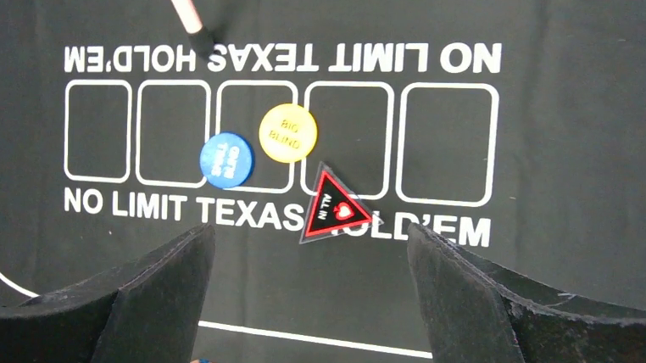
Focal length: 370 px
To keep a tool well away from the blue chip at (226,153), on which side of the dark red-marked triangle at (338,212) should it wait, left or right in the image? Right.
A tool is carried from the blue chip at (226,153) straight over to the dark red-marked triangle at (338,212). Does it head right or left in the picture? Right.
Sliding a ruler held flat across the picture from its bottom edge upward, which of the blue chip at (226,153) or the dark red-marked triangle at (338,212) does the ruler reach first? The dark red-marked triangle.
